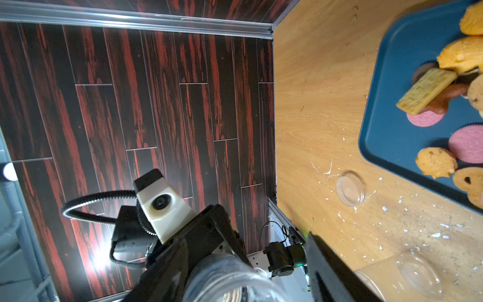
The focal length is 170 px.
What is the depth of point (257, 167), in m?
0.833
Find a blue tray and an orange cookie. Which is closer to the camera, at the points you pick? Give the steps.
Blue tray: at (391, 140), depth ~ 29.1 cm
Orange cookie: at (436, 164), depth ~ 22.7 cm
Comparison: 22.7 < 29.1
Closer: orange cookie
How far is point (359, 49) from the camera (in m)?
0.332
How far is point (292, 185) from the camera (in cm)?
63.9
